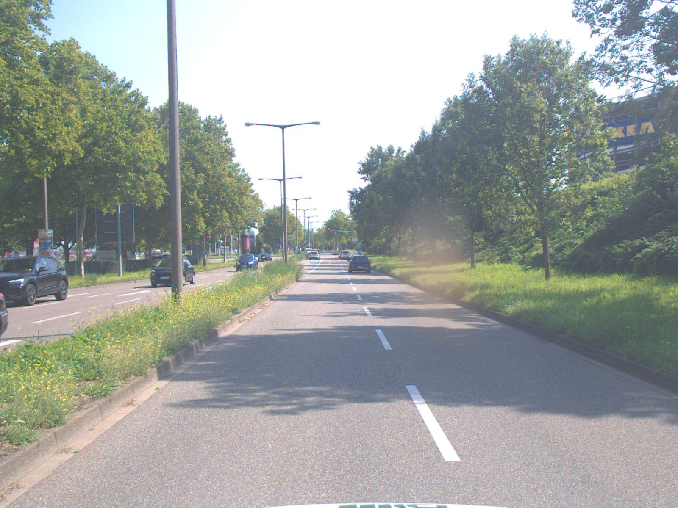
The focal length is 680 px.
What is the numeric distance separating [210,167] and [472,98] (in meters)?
41.1

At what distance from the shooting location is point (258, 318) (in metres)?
16.1

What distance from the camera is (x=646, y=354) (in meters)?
8.99

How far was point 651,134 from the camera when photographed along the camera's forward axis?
13272 mm

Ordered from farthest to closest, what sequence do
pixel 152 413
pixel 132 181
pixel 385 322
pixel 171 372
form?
1. pixel 132 181
2. pixel 385 322
3. pixel 171 372
4. pixel 152 413

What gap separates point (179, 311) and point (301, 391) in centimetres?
392

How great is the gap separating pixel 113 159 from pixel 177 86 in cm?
2723

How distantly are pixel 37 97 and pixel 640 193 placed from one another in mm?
26595

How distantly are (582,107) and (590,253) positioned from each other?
21.9 feet

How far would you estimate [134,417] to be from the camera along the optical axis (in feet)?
21.1

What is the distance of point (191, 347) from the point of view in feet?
33.3

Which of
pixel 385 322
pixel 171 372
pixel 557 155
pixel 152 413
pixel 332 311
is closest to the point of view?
pixel 152 413

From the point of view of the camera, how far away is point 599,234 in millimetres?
28723

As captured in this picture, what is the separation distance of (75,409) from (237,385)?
2540 millimetres

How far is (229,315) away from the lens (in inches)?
542

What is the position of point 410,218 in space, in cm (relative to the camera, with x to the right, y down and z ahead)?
(563, -266, 5349)

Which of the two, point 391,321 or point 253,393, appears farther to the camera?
point 391,321

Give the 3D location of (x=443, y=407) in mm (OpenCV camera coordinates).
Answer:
(1040, 1459, 6826)

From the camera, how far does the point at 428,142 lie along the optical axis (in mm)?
40813

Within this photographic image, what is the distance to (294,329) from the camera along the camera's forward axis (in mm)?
13787

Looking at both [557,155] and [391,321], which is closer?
[391,321]

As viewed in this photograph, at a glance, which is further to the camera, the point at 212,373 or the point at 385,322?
the point at 385,322

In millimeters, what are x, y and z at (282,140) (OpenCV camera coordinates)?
(-3947, -7589, 48107)
